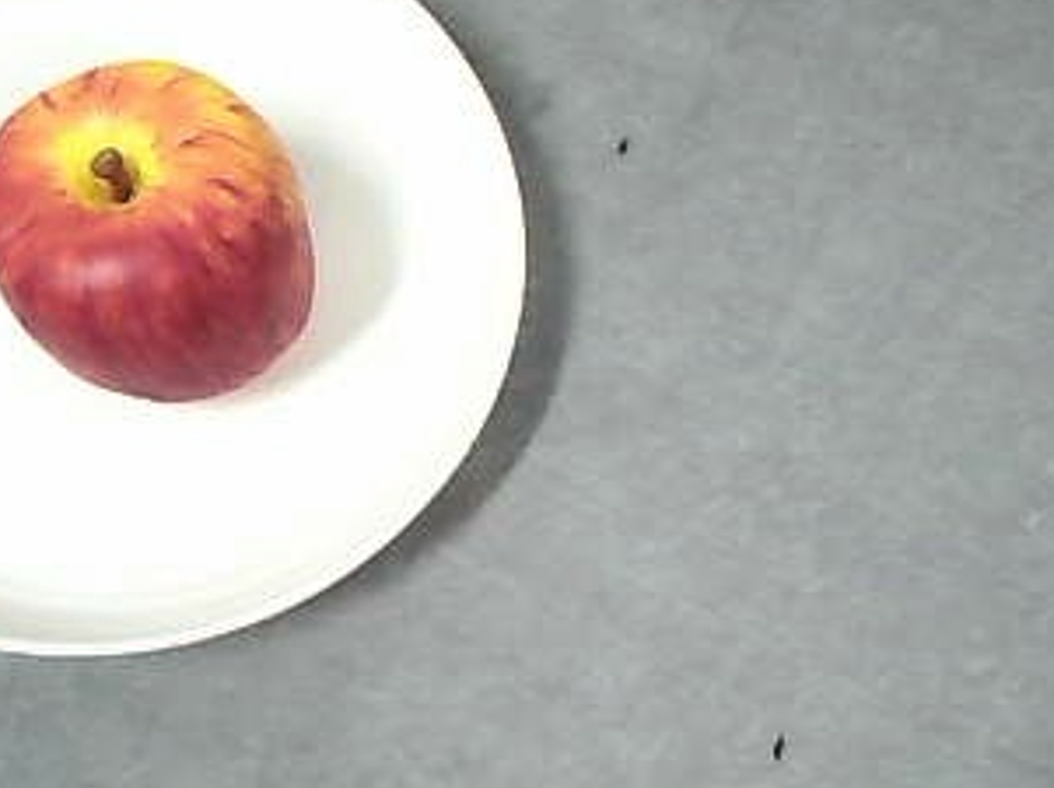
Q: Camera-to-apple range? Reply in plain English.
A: Looking through the camera, the apple is about 0.335 m away.
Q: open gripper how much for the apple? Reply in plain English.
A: The estimated width of the apple is 0.068 m.
